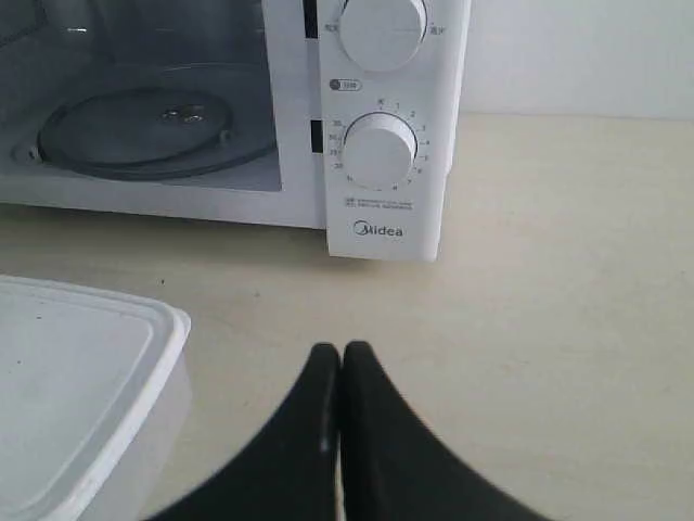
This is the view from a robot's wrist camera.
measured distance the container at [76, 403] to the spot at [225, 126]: 289 millimetres
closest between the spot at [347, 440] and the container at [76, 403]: the spot at [347, 440]
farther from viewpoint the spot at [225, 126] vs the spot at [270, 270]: the spot at [225, 126]
